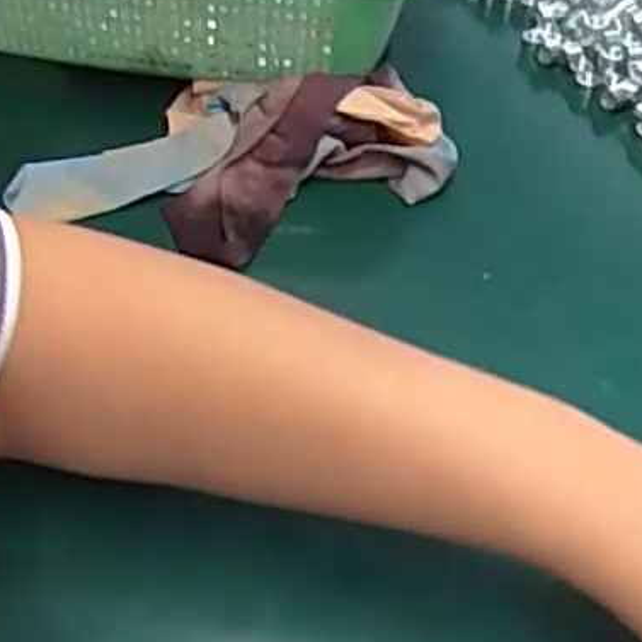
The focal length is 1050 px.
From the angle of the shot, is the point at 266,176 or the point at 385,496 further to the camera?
the point at 266,176

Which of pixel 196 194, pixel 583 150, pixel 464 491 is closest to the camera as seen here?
pixel 464 491

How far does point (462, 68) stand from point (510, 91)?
0.028m

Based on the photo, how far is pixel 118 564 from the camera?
359 mm

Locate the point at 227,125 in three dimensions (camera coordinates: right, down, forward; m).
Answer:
(-0.044, -0.093, 0.495)

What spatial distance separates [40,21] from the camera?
51.0 cm

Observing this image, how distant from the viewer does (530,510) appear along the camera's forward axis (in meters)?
0.288

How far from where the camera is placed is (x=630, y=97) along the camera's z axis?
540mm

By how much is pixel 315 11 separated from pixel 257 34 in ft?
0.113

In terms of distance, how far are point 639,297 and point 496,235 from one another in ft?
0.208

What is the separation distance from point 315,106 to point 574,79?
0.155 m

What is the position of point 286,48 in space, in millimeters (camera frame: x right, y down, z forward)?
(-17, -134, 511)

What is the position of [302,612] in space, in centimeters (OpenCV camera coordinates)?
(-0.7, 9.5, 35.7)

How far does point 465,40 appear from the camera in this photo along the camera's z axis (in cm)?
60.3

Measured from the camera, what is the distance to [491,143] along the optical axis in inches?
20.67

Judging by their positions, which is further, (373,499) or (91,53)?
(91,53)

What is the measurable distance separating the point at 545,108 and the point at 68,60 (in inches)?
9.82

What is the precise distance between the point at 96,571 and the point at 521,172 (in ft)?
0.908

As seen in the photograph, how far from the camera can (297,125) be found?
48.2 centimetres

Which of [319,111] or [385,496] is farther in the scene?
[319,111]

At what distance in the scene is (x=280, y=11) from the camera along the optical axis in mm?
485

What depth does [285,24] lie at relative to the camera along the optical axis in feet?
1.624

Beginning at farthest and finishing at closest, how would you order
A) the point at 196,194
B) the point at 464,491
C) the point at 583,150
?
the point at 583,150 → the point at 196,194 → the point at 464,491
